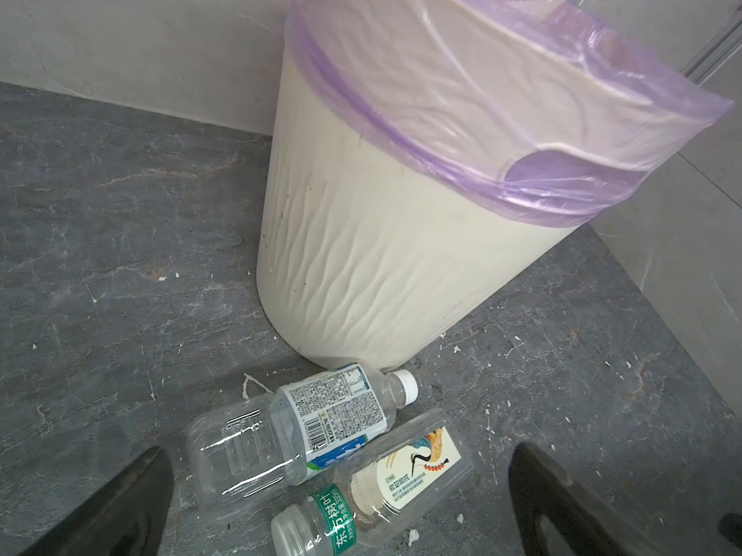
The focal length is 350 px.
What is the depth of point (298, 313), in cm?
30.7
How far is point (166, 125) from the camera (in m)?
0.487
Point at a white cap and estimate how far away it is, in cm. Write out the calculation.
Pixel: (292, 535)
Endpoints: (275, 550), (314, 539)
Apparent size = sqrt((314 - 275)**2 + (550 - 539)**2) = 41 px
True size ~ 2.6 cm
Distance = focal length * true size / apparent size = 350 * 2.6 / 41 = 22.2 cm
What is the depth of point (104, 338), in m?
0.301
